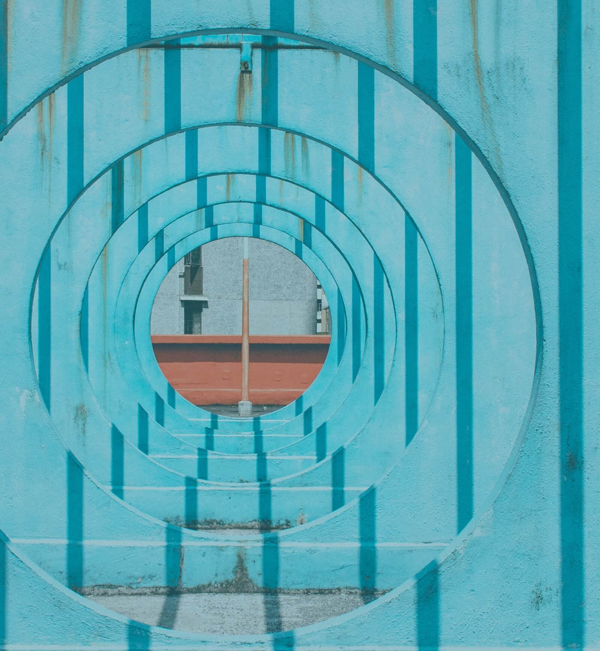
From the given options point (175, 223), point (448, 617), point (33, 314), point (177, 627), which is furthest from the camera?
point (175, 223)

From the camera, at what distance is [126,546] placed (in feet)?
23.0

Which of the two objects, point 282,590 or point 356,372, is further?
point 356,372

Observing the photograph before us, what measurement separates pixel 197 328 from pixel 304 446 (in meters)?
29.1

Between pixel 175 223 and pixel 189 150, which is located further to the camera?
pixel 175 223

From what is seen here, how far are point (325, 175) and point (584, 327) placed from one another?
214 inches

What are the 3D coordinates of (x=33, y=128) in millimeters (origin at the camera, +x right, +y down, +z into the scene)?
(-2232, -1649, 6492)

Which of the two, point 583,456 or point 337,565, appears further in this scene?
point 337,565

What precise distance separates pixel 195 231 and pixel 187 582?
5.65 meters

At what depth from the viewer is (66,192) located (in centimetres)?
657

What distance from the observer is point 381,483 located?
6879mm

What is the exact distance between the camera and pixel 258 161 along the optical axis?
329 inches

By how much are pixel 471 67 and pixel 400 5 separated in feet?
1.43

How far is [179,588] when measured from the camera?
23.3 ft

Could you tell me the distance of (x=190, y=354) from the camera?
26.2 metres

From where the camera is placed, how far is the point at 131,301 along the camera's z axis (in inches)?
428

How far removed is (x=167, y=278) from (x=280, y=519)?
30.2 m

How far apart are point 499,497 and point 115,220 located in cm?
638

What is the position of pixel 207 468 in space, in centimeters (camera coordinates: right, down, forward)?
(-125, 193, 1046)

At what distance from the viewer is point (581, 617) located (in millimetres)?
3475

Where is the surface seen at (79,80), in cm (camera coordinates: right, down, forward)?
(-191, -212, 669)

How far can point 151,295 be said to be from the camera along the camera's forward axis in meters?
12.3

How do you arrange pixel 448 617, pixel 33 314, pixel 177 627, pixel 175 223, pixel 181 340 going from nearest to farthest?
pixel 448 617, pixel 177 627, pixel 33 314, pixel 175 223, pixel 181 340
